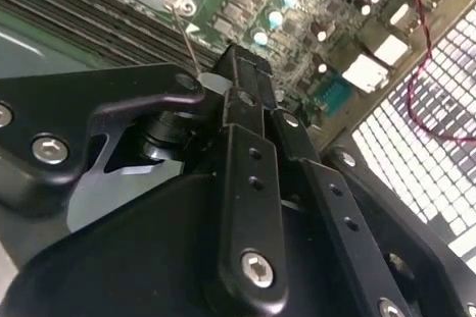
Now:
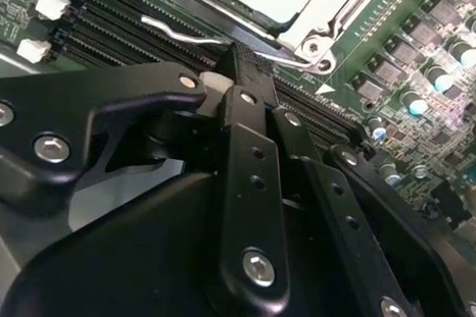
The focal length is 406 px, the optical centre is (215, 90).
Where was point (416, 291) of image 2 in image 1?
on the gripper
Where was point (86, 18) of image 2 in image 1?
out of view
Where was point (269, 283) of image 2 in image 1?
on the gripper
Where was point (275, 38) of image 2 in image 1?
out of view
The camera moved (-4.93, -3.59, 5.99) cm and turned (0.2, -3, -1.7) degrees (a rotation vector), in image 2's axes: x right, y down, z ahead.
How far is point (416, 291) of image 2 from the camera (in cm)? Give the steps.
Same point in image 1: it moves with the camera, so can't triangulate
Depth: about 9.2 cm
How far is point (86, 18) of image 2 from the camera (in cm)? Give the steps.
Same point in image 1: out of view, so can't triangulate
Depth: about 16.0 cm
